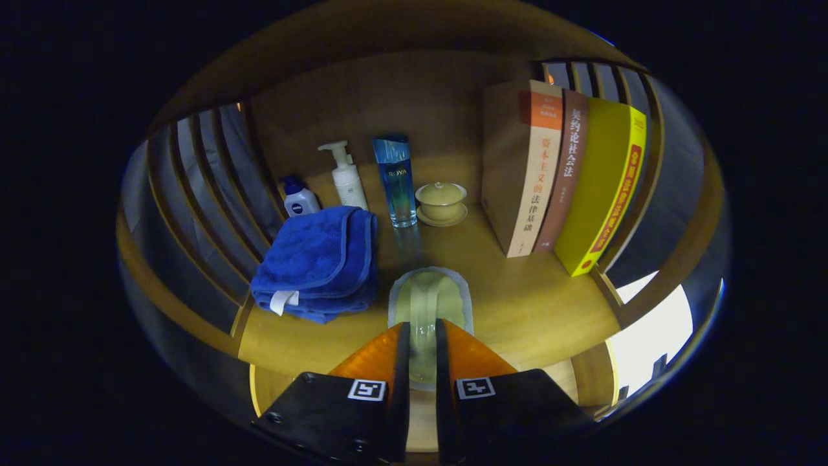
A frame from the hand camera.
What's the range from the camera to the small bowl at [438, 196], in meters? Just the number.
0.33

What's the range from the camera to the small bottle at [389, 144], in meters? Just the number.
0.27

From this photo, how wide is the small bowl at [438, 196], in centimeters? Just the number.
7

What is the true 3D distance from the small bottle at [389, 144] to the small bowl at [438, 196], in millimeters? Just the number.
121

